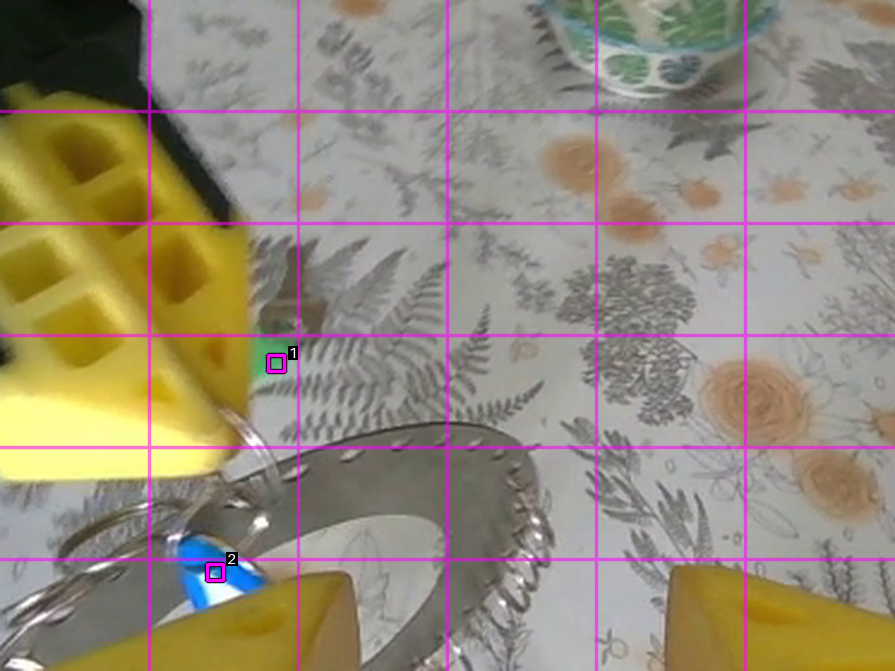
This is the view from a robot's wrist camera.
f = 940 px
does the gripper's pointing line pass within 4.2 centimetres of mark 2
No
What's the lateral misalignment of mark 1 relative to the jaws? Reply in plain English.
Compared with the fingertips, mark 1 sits off to the side by 8.7 centimetres left.
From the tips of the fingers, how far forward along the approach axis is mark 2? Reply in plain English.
Looking down the gripper's axis, the fingertips are behind mark 2 by 4.9 centimetres.
